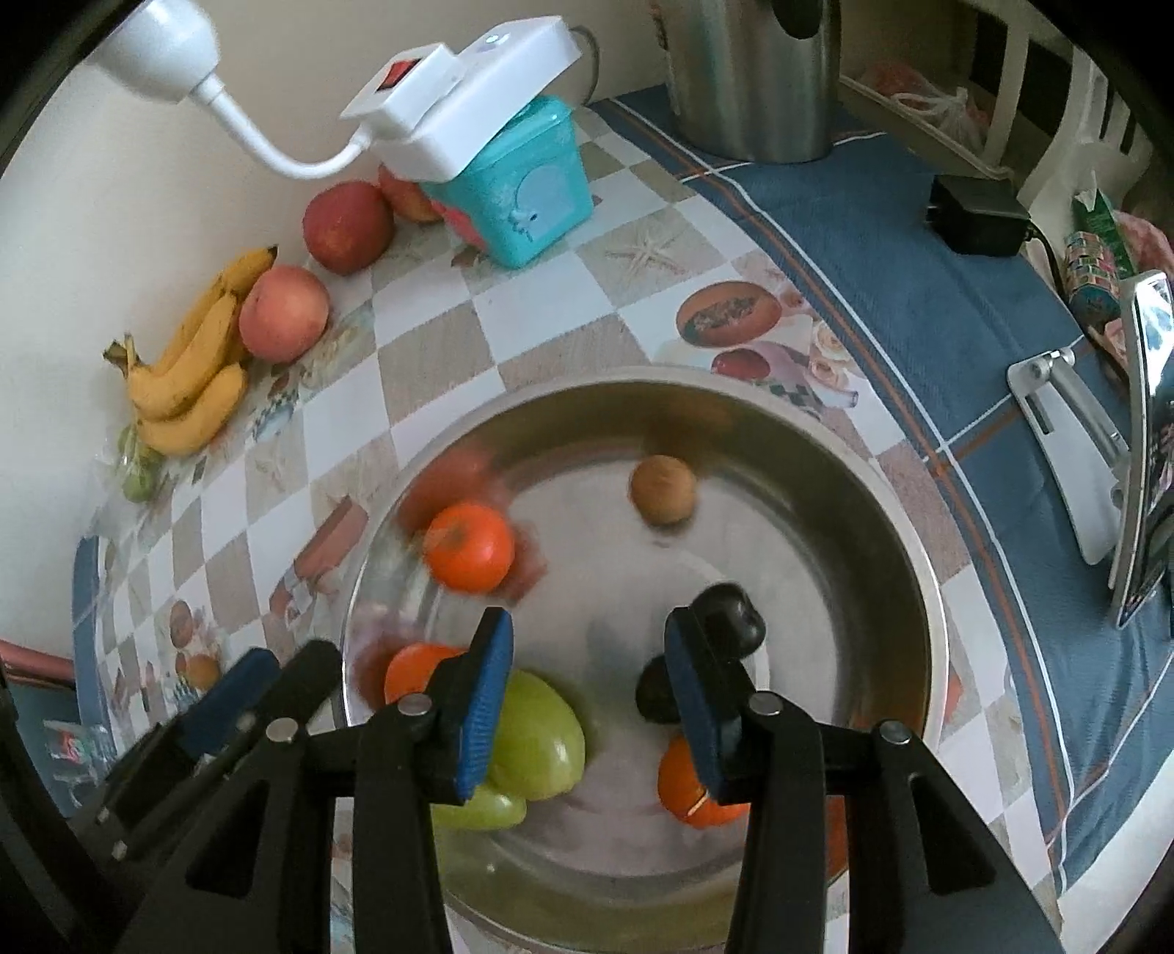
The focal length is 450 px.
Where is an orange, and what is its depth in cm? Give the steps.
Location: (470, 538)
Opposite edges: (427, 529), (510, 565)
Size in pixels = √((510 − 427)² + (565 − 529)²) = 90 px
True size ≈ 3.4 cm
Distance from the camera = focal length × true size ÷ size in pixels = 450 × 3.4 ÷ 90 = 17.0 cm
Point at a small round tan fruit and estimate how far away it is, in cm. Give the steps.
Location: (662, 488)
Opposite edges: (662, 455), (662, 525)
Size in pixels = 525 − 455 = 70 px
True size ≈ 2.7 cm
Distance from the camera = focal length × true size ÷ size in pixels = 450 × 2.7 ÷ 70 = 17.4 cm
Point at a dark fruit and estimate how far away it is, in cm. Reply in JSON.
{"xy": [731, 624], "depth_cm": 13.6}
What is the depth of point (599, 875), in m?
0.137
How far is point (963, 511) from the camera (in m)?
0.140
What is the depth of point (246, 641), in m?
0.214
